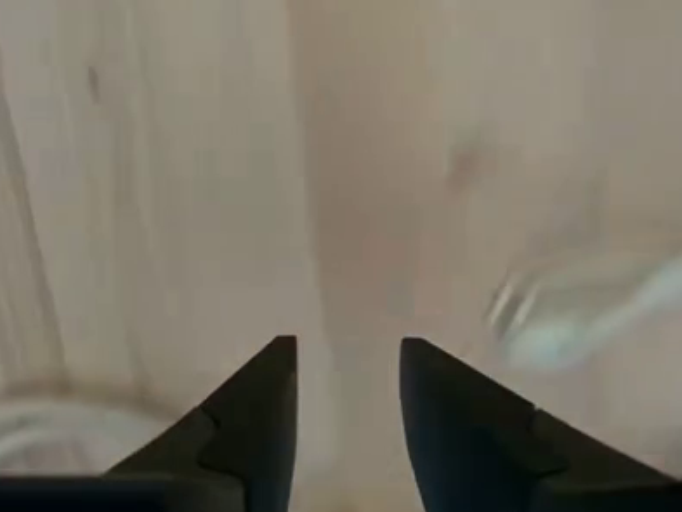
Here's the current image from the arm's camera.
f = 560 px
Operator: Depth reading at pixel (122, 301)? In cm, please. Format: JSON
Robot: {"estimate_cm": 19}
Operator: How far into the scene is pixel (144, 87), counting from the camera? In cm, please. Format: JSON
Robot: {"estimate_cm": 18}
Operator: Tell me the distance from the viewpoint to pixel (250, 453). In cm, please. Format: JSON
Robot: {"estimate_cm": 6}
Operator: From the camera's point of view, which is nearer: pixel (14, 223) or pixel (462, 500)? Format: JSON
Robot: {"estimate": "pixel (462, 500)"}
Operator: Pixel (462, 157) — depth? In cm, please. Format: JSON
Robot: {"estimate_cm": 19}
